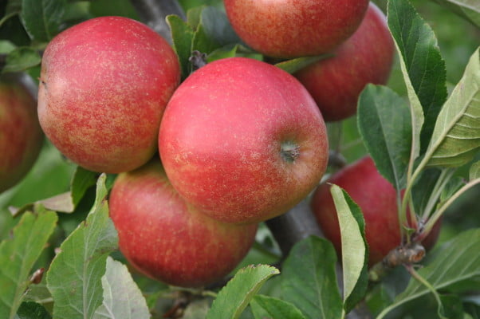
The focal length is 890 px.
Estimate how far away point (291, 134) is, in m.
0.400
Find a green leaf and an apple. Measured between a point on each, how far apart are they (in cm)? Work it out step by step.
Green leaf: pixel (351, 247), depth ≈ 39.4 cm
Apple: pixel (243, 140), depth ≈ 38.7 cm
Difference across the image ≈ 6.7 cm
Depth difference = 39.4 − 38.7 = 0.7 cm
Total distance = √(difference across the image² + depth difference²) = √(6.7² + 0.7²) = 6.7 cm
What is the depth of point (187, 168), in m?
0.397
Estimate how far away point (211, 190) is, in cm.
39.4
